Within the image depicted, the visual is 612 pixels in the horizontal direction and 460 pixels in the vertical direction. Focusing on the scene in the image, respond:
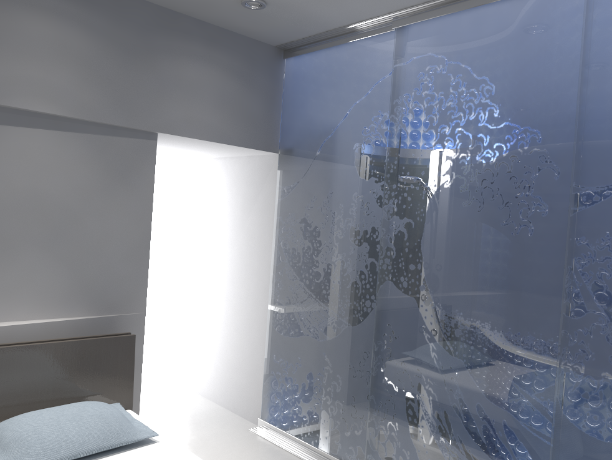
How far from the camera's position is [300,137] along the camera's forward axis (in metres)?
3.81

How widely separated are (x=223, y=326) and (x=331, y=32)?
2.38m

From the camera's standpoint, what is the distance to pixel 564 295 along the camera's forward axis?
94.9 inches

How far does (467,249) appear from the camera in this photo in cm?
280

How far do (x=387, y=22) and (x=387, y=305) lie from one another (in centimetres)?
166

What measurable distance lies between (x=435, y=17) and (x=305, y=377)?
2347mm

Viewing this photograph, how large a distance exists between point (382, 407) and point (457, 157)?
1.46 metres

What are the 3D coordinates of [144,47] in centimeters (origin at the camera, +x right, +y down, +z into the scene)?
(-95, -107, 324)

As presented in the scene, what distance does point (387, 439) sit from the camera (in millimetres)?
3123

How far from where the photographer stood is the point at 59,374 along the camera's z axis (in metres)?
2.84

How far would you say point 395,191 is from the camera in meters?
3.15

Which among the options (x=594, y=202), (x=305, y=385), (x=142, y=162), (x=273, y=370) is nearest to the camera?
(x=594, y=202)

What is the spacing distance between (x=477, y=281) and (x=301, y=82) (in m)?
1.89

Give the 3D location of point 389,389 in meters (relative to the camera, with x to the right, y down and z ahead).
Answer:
(0.47, 0.90, 3.13)

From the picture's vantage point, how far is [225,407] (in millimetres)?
4383

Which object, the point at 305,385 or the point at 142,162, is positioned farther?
the point at 305,385

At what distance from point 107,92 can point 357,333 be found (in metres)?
2.02

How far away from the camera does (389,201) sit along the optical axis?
10.4ft

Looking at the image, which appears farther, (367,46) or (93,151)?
(367,46)

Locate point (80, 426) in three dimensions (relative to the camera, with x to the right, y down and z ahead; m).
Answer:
(-1.01, 0.88, 2.47)

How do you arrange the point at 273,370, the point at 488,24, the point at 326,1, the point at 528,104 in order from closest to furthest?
the point at 528,104, the point at 488,24, the point at 326,1, the point at 273,370

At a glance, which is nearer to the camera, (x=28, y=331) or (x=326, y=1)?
(x=28, y=331)

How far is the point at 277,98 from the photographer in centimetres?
397
